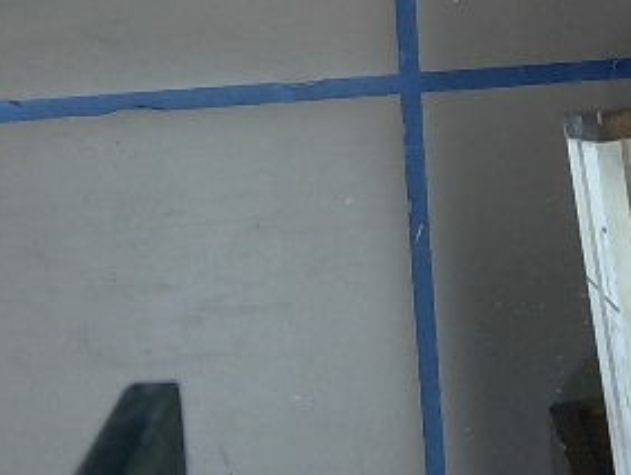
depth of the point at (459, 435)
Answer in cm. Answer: 52.9 cm.
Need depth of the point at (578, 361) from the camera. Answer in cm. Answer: 51.6 cm.
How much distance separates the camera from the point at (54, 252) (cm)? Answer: 52.7 cm.
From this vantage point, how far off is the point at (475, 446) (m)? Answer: 0.530 m.
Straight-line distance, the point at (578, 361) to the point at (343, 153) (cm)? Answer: 15.5 cm.
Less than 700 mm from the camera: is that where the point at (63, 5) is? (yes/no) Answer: Yes.
